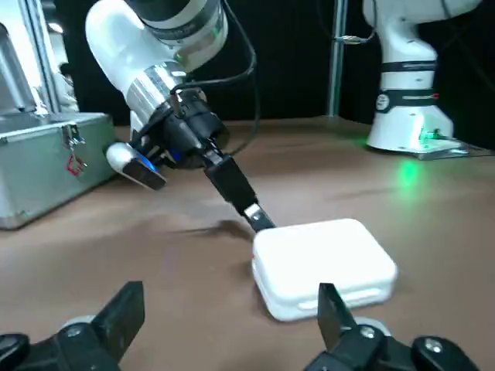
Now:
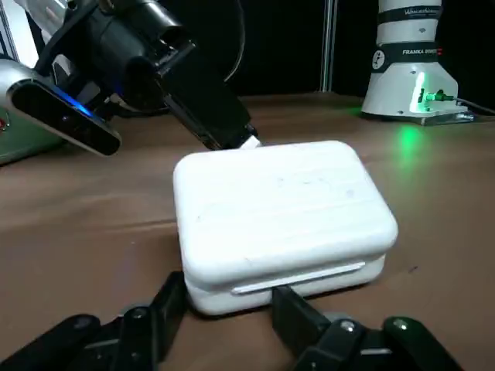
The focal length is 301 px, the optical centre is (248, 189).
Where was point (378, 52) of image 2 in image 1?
[381, 96]
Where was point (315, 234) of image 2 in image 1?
[350, 267]
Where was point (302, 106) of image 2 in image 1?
[312, 135]
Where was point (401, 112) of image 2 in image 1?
[402, 148]
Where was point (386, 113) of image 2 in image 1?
[389, 148]
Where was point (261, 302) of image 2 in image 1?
[315, 313]
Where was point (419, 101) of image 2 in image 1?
[418, 139]
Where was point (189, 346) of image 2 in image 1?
[276, 335]
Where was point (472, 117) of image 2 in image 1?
[464, 152]
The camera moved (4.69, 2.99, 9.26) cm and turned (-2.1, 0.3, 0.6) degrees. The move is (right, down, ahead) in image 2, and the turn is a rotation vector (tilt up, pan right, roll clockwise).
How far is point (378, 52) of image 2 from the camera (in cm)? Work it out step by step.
In image 1: (381, 96)
Lens distortion: small
Corrected for the turn = (381, 96) rotated by (2.1, -0.3, -0.6) degrees = (380, 83)
Parallax in y = 83 - 52 = 31 px
Pixels from centre = 83 - 189 = -106 px
Depth = (focal length * move down - pixels from centre * move ahead) / parallax = (301 * 2.99 - (-106) * 9.26) / 31 = (899.99 - (-981.56)) / 31 = 1881.55 / 31 = 60.7 cm
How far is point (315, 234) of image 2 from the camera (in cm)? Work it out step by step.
In image 1: (350, 267)
Lens distortion: small
Corrected for the turn = (350, 267) rotated by (2.1, -0.3, -0.6) degrees = (348, 254)
Parallax in x = 348 - 315 = 33 px
Pixels from centre = 348 - 248 = 100 px
Depth = (focal length * move right - pixels from centre * move ahead) / parallax = (301 * 4.69 - 100 * 9.26) / 33 = (1411.69 - 926) / 33 = 485.69 / 33 = 14.7 cm
